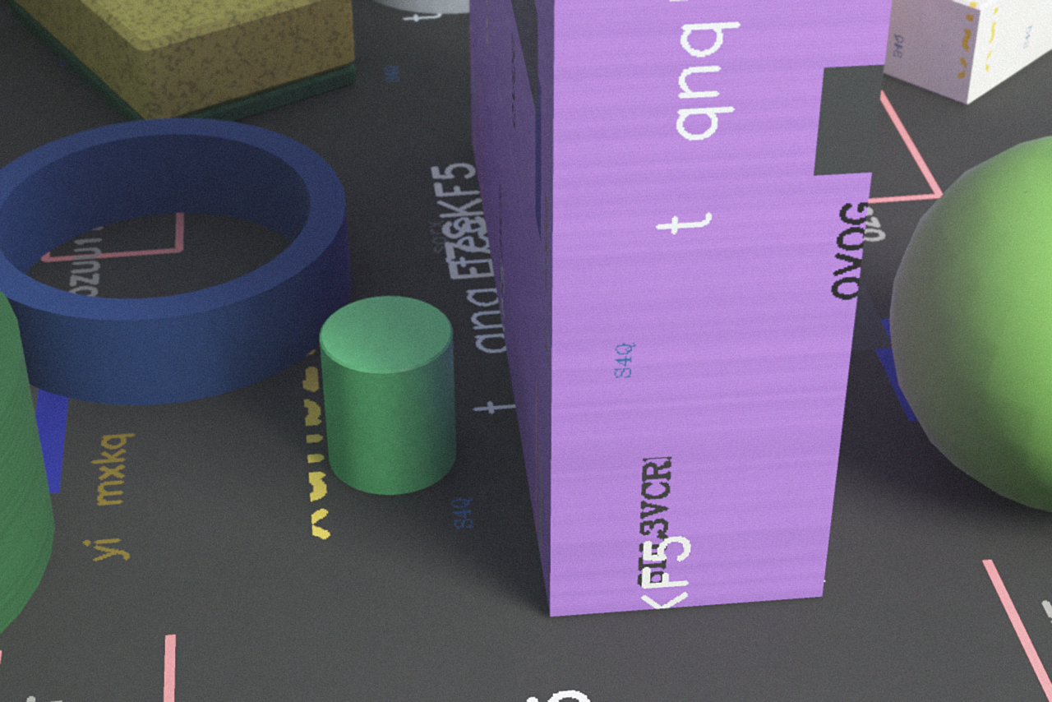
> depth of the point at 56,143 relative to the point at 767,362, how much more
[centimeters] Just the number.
14.1
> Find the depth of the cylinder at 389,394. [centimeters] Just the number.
41.1
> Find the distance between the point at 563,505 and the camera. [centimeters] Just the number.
37.9
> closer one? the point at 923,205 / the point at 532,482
point at 532,482
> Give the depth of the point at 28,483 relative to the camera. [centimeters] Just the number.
39.5
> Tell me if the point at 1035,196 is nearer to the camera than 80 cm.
Yes.
